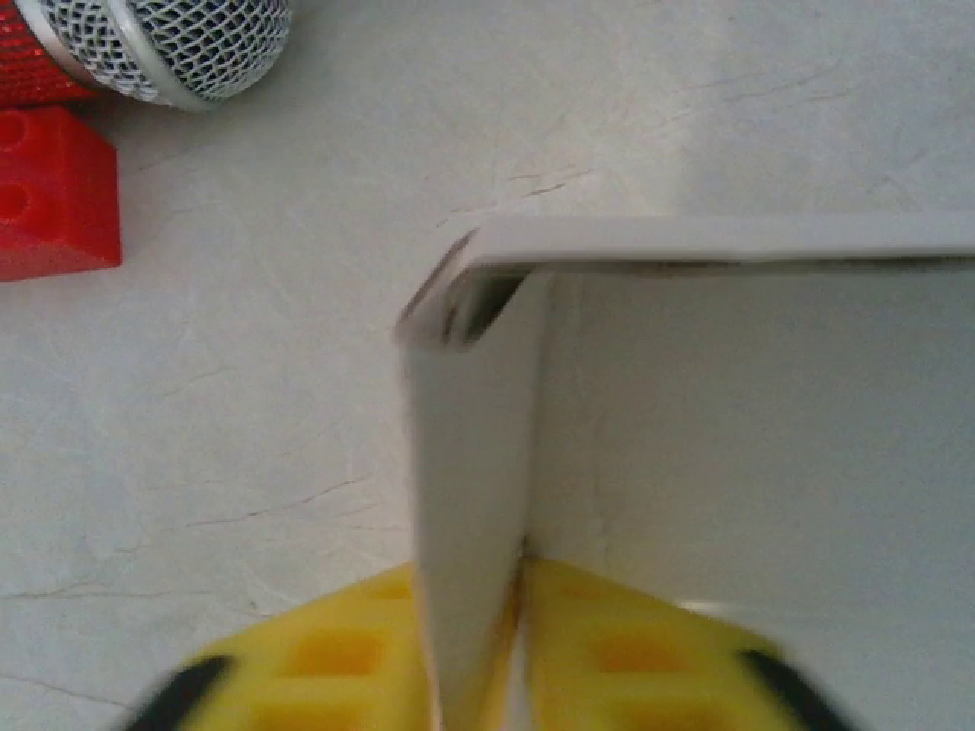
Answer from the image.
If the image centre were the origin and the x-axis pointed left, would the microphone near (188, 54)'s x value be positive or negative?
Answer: Positive
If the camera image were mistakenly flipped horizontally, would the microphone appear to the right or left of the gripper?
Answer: Right
